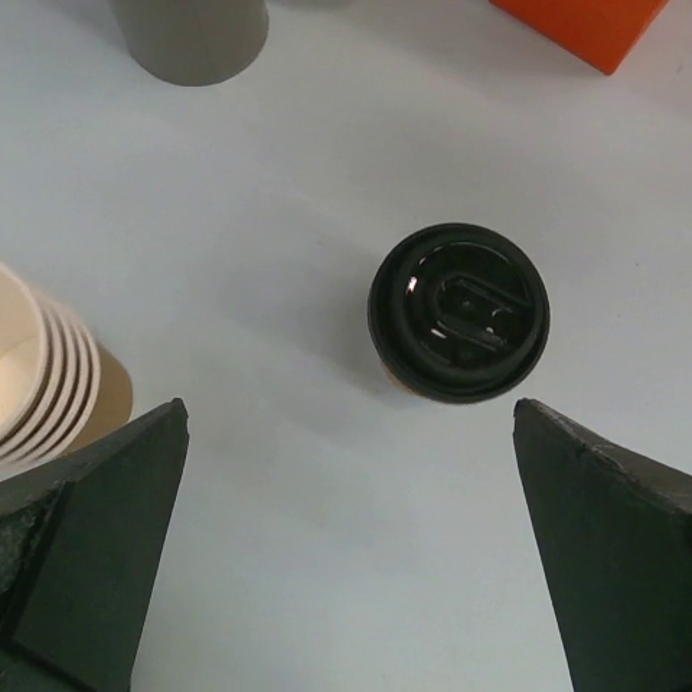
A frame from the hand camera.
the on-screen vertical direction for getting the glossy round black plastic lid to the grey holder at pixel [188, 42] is up
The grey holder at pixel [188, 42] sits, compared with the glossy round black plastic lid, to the left in the photo.
